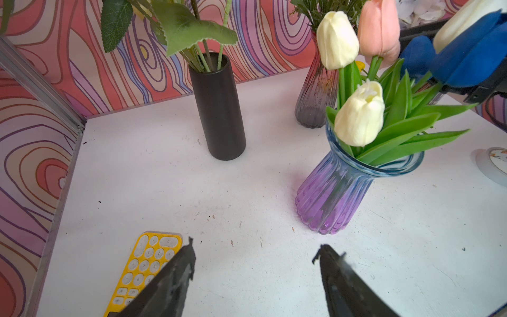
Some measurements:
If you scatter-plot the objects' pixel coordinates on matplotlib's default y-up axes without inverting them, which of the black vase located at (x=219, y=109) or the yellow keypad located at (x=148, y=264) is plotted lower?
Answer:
The black vase.
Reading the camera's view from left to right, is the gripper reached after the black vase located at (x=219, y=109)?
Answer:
Yes.
